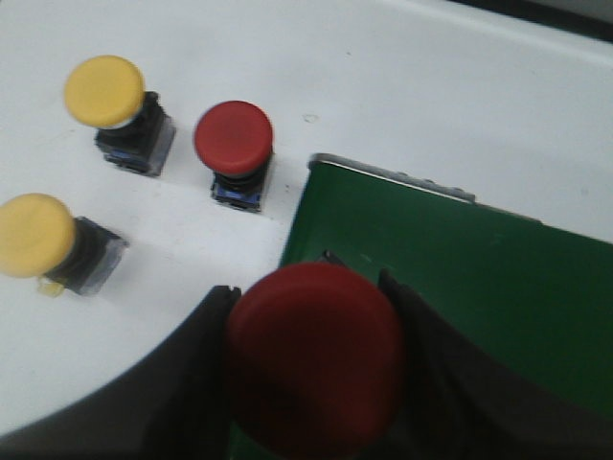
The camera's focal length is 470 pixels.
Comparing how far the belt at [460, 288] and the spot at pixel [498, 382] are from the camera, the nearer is the spot at pixel [498, 382].
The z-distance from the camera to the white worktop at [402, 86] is 31.7 centimeters.
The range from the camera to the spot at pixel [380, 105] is 31.2 centimeters.
